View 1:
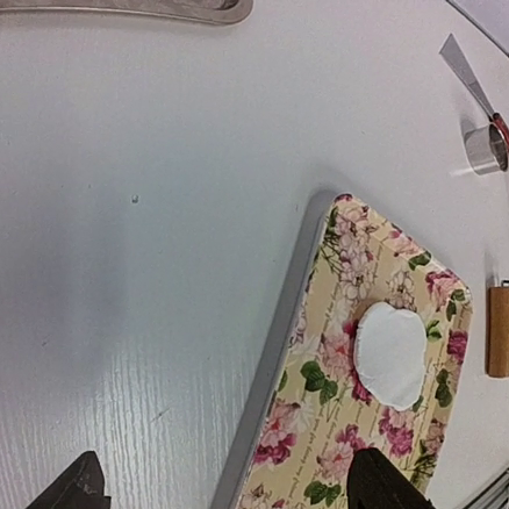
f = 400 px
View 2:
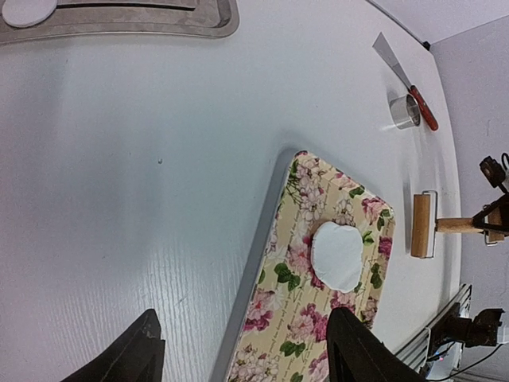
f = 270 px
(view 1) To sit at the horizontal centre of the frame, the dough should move left.
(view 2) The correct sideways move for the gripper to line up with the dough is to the right.
